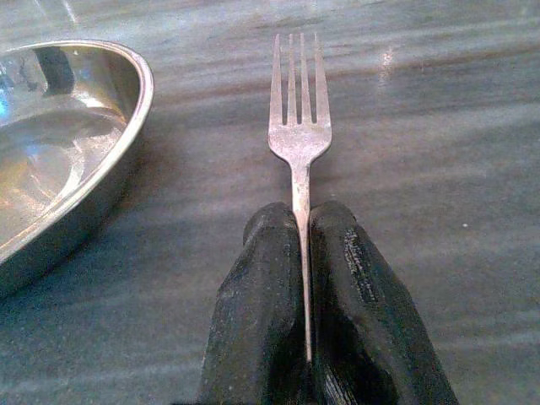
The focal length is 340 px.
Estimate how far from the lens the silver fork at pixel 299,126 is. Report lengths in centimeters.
I'd say 13.3 cm.
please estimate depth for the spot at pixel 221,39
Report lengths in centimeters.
About 21.4 cm.
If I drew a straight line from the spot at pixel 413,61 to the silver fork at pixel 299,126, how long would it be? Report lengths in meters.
Close to 0.079 m.
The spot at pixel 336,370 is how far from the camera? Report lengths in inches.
I'd say 2.7 in.
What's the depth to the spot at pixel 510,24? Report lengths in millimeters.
178 mm or so.
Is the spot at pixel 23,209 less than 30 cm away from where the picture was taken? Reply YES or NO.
YES
